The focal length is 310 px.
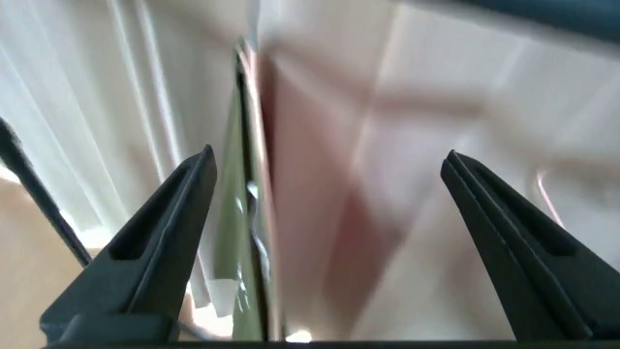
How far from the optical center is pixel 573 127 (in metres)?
0.266

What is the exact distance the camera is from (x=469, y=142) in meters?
0.315

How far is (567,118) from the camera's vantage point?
0.867 feet
